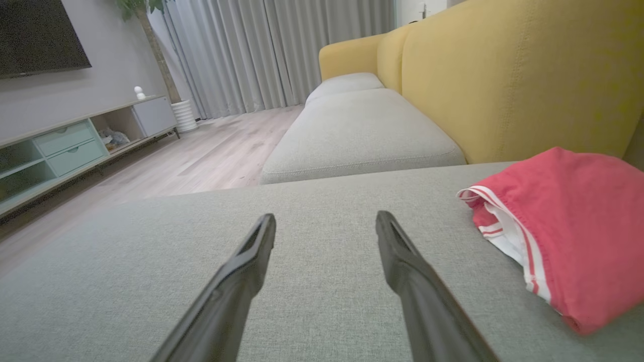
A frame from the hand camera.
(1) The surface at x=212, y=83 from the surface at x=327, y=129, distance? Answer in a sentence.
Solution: The distance separating the surface at x=212, y=83 and the surface at x=327, y=129 is roughly 349.1 centimeters.
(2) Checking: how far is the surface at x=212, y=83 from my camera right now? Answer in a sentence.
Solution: The surface at x=212, y=83 is at a depth of 353.8 centimeters.
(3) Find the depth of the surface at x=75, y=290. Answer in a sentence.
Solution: The surface at x=75, y=290 sits 31.3 centimeters from the camera.
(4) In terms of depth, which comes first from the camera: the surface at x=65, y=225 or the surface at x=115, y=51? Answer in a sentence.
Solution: In the comparison between the surface at x=65, y=225 and the surface at x=115, y=51, the closer to the camera is the surface at x=65, y=225.
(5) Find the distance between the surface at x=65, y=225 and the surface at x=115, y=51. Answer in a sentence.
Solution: The surface at x=65, y=225 and the surface at x=115, y=51 sit about 208.8 centimeters from each other.
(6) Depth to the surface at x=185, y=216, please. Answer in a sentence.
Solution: The depth at the surface at x=185, y=216 is 42.9 centimeters.
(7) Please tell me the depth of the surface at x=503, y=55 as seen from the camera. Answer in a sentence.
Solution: Relative to the camera, the surface at x=503, y=55 sits at a depth of 47.5 centimeters.
